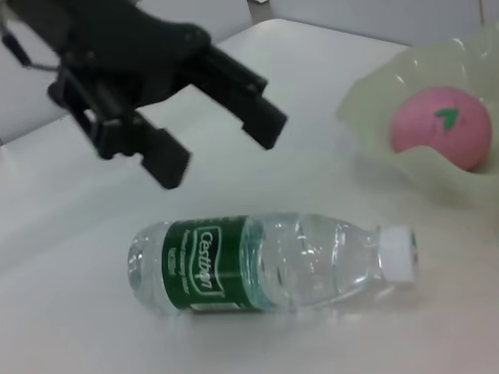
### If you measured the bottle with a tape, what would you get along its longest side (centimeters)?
About 18.1 cm.

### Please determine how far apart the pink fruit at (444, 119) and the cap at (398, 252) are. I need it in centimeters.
About 12.9 cm.

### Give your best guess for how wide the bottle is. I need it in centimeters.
About 5.9 cm.

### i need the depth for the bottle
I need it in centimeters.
About 38.0 cm.

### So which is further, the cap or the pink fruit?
The pink fruit.

